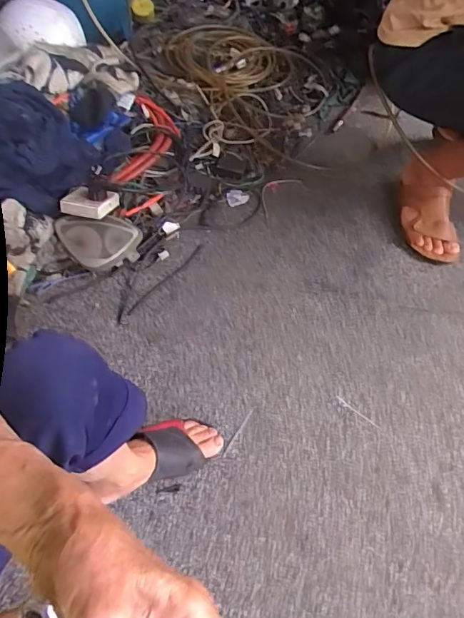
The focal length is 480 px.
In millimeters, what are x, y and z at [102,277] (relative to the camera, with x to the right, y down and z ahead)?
(-277, -68, 1024)

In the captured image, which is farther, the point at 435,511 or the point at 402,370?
the point at 402,370

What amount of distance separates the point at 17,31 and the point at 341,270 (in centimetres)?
102.6

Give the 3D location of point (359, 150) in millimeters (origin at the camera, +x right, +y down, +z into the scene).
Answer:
(332, -414, 1250)

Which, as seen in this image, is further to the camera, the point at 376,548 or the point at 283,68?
the point at 283,68

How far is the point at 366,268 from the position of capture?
101.8 cm

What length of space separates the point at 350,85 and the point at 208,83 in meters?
0.44

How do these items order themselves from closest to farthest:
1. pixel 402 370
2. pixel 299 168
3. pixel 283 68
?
1. pixel 402 370
2. pixel 299 168
3. pixel 283 68

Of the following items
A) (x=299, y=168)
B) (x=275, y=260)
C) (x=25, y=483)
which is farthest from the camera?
(x=299, y=168)

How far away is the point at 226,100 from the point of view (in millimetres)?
1284

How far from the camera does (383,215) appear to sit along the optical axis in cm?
110.4

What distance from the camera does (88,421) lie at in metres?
0.40

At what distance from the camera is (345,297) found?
0.98 m

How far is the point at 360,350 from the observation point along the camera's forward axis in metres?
0.91

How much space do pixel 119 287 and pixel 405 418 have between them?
0.61 m

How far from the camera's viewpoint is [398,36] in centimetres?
91.2

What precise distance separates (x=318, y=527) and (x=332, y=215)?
68.5 cm

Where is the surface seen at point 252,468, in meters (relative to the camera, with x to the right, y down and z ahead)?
(0.034, 0.265, 0.795)

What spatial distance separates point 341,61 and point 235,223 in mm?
761

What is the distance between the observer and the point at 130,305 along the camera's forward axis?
98.2cm

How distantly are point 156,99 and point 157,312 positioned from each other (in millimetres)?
651

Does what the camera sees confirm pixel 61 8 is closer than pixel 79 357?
No

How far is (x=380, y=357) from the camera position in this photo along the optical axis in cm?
90.0
